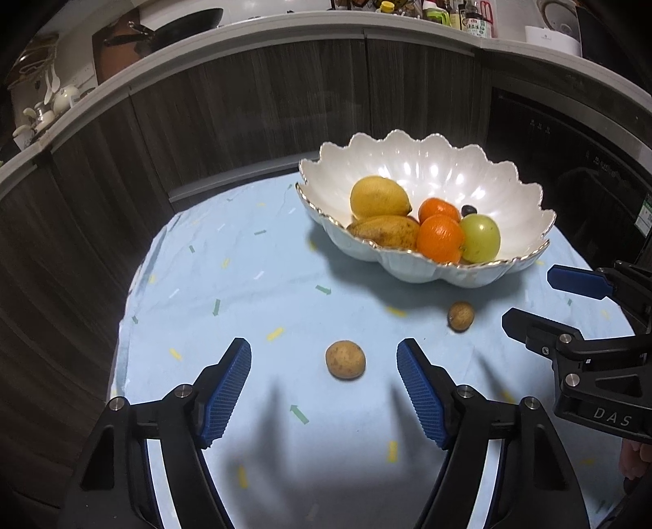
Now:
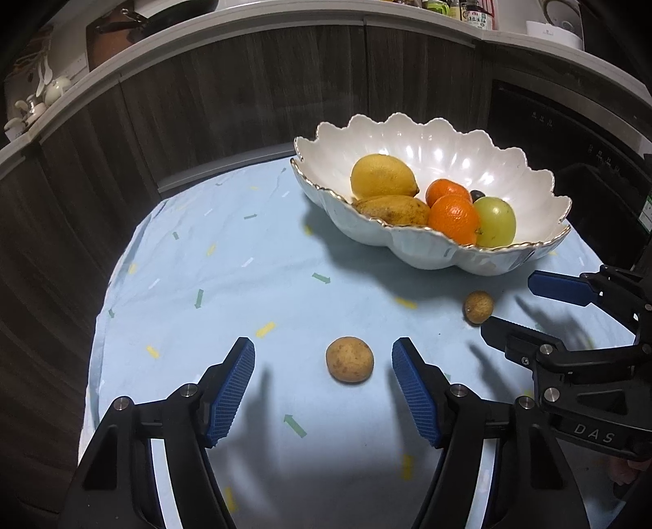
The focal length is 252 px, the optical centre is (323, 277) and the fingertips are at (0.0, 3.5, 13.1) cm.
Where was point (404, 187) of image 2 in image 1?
[398, 207]
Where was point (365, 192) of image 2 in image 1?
[362, 212]
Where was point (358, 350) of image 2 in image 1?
[351, 352]
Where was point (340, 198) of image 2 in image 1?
[337, 224]
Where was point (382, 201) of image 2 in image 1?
[375, 223]
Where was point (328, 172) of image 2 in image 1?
[331, 192]
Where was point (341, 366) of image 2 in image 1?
[337, 364]
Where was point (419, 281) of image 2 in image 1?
[408, 292]
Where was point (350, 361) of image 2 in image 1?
[344, 360]
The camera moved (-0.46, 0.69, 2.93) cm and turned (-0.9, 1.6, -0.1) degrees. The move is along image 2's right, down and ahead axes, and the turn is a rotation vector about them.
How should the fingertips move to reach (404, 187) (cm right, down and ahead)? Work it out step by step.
Match in image 1: (398, 207)
Lens distortion: too large to triangulate
Depth ≈ 19.9 cm
Right of the camera ≈ 7.1 cm
Down from the camera ≈ -7.8 cm
Offset = (right, down, depth) - fingertips = (7.1, -7.8, 19.9) - (0.0, 3.5, 13.1) = (7.1, -11.3, 6.8) cm
Between the fingers? no
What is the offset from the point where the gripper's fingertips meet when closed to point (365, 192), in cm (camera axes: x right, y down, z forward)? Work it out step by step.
Match in image 1: (362, 212)
Lens distortion: too large to triangulate
Depth ≈ 20.9 cm
Right of the camera ≈ 3.7 cm
Down from the camera ≈ -7.4 cm
Offset = (right, down, depth) - fingertips = (3.7, -7.4, 20.9) - (0.0, 3.5, 13.1) = (3.7, -10.9, 7.8) cm
Between the fingers? no
